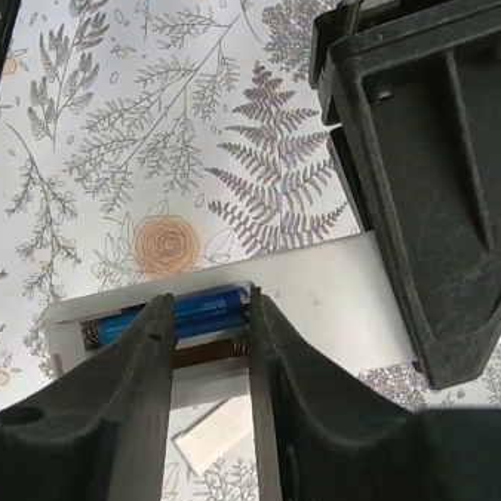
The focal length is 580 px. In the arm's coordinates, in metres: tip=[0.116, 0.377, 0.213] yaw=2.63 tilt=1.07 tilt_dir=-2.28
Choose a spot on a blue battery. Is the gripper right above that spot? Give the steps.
Blue battery: pixel (218, 310)
Spot straight below the gripper: (210, 306)
Offset right in the image ≈ 0.003 m
Offset up in the image ≈ -0.001 m
Image right, in the arm's axes = (cos(yaw), sin(yaw)) = (cos(2.63), sin(2.63)) = (-0.872, 0.490)
Image up, in the arm's axes = (-sin(yaw), cos(yaw)) = (-0.490, -0.872)
Move = offset right · image right + offset up · image up = 0.003 · (-0.872, 0.490) + (-0.001) · (-0.490, -0.872) = (-0.002, 0.002) m
New position = tip + move = (0.116, 0.377) + (-0.002, 0.002) = (0.114, 0.379) m
Distance to move = √((-0.002)² + 0.002²) = 0.003 m
Lined up (within 0.02 m)? 0.003 < 0.02, so yes
